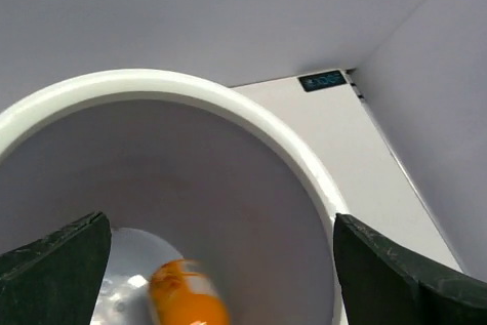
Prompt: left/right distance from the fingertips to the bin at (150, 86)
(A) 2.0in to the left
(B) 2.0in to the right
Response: A

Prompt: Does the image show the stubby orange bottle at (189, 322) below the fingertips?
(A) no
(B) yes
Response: B

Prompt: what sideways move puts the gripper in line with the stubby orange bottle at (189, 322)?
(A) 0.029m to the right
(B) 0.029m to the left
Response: B

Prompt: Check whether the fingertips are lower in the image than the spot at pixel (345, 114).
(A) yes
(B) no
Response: A

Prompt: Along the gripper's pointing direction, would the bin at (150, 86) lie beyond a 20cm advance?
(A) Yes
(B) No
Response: B

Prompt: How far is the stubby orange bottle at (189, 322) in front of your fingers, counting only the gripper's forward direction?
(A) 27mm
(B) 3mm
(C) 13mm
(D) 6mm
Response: A

